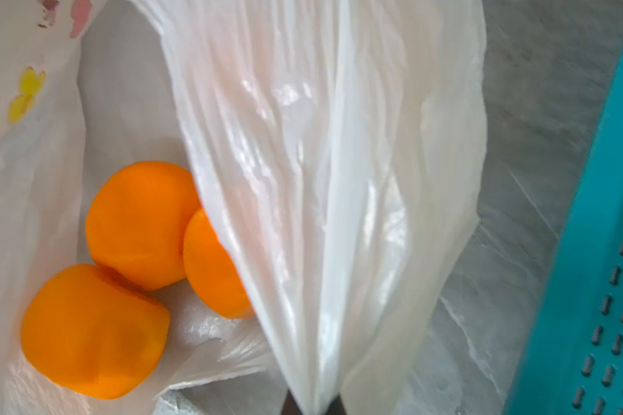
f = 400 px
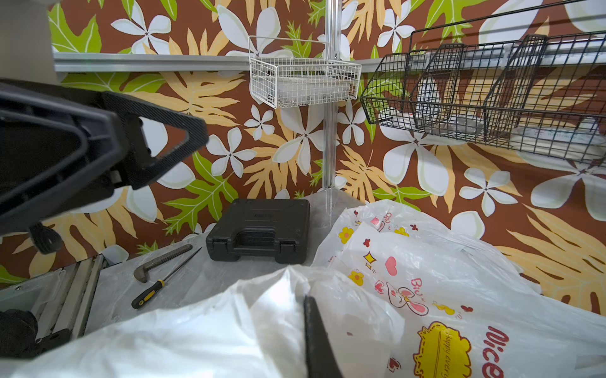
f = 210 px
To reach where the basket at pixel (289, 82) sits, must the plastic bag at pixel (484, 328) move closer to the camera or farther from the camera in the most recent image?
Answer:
farther
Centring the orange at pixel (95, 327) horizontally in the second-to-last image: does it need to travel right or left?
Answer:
right
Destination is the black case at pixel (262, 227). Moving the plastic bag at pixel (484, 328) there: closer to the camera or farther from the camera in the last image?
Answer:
farther
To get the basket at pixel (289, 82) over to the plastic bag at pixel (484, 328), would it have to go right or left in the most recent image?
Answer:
right
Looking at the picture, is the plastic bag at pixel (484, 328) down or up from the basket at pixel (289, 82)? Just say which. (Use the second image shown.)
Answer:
down
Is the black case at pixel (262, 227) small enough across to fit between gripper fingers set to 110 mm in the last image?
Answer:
No
